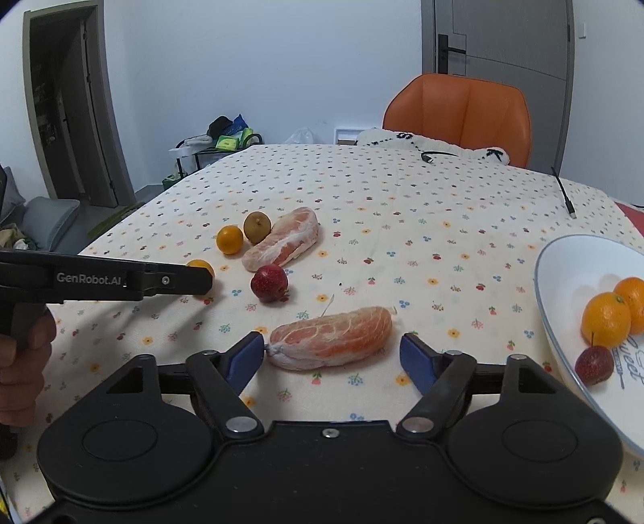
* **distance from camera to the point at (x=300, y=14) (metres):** 1.293
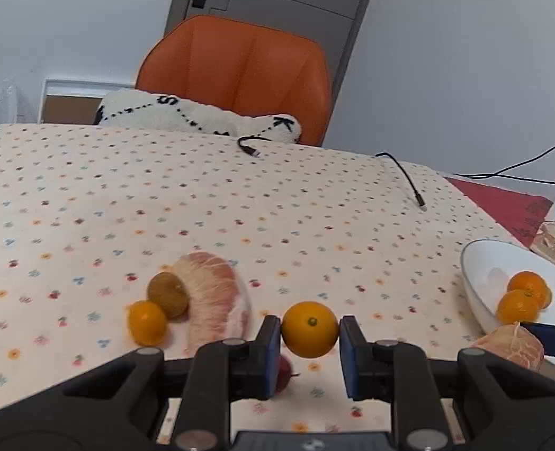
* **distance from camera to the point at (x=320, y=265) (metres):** 0.329
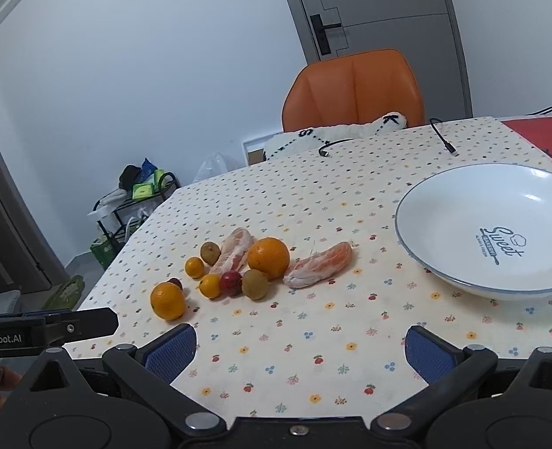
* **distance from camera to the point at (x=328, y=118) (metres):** 1.056
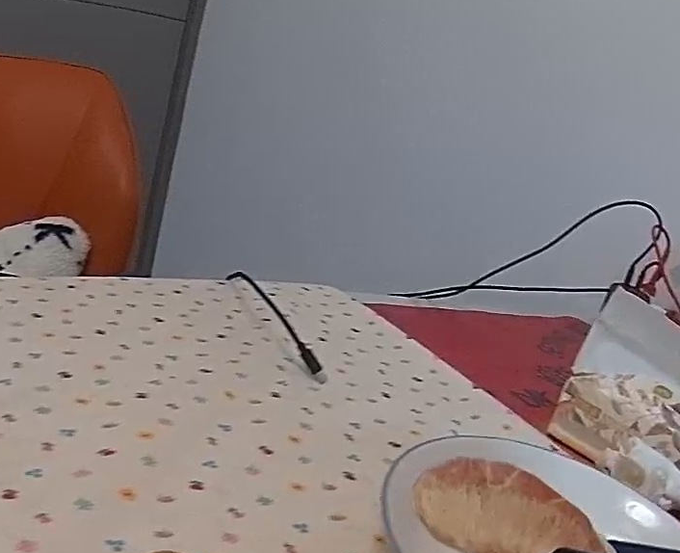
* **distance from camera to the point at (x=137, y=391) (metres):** 0.393
